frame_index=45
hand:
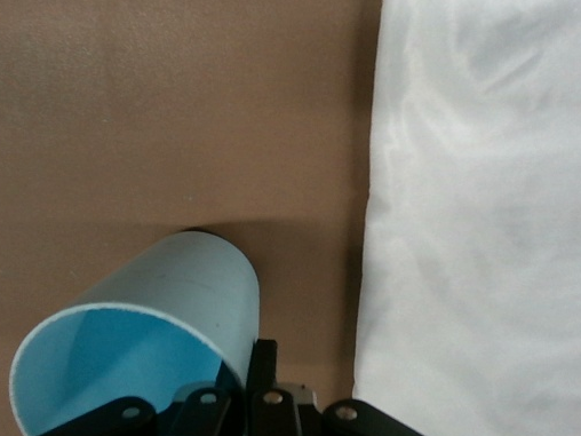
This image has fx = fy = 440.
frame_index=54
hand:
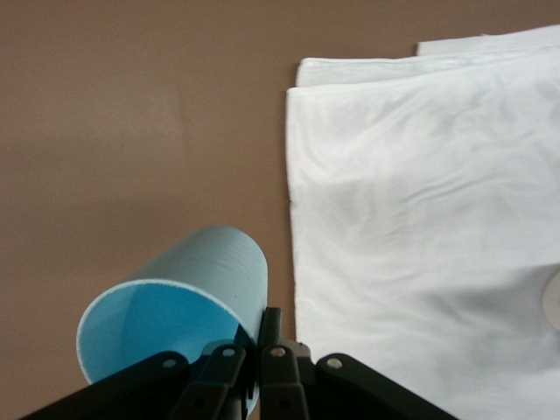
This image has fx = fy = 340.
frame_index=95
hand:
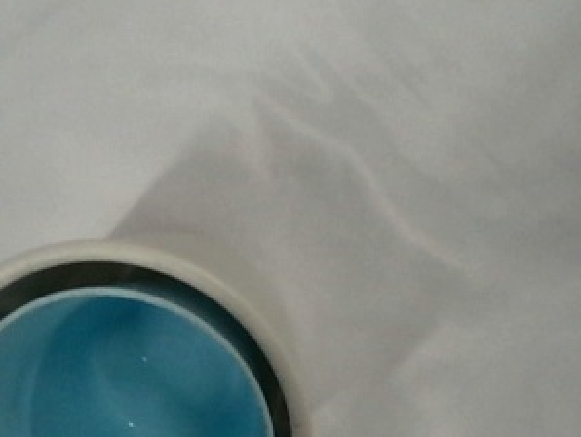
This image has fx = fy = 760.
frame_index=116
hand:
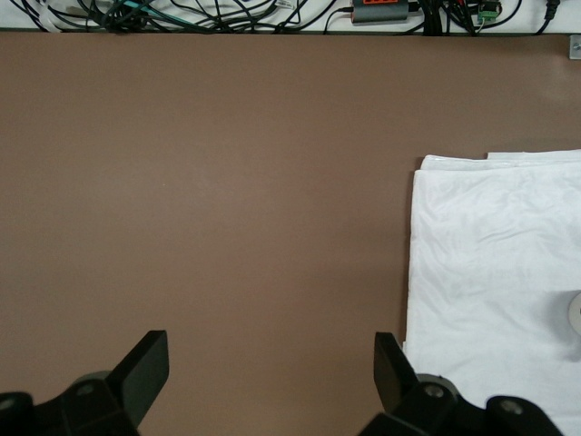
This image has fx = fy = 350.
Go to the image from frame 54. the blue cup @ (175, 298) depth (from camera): 20 cm
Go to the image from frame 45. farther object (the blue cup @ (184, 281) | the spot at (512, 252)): the spot at (512, 252)
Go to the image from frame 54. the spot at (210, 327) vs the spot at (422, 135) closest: the spot at (210, 327)
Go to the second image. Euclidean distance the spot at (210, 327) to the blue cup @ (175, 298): 3 cm
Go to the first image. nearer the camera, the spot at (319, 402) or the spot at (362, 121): the spot at (362, 121)
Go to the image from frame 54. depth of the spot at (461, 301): 39 cm
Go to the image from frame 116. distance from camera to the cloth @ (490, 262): 61 cm
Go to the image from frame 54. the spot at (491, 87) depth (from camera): 33 cm
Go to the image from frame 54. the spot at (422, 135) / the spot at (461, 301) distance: 20 cm
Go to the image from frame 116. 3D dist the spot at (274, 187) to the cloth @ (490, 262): 40 cm
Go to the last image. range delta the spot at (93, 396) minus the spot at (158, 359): -4 cm
